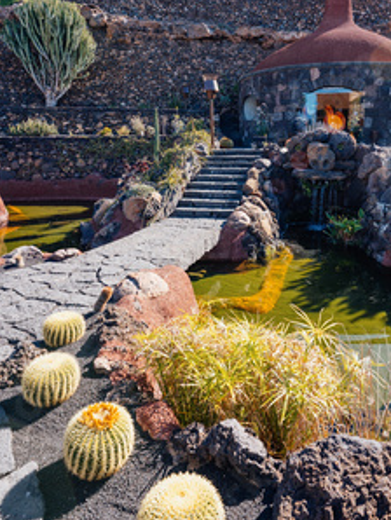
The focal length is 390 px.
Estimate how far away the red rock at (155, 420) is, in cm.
279.1
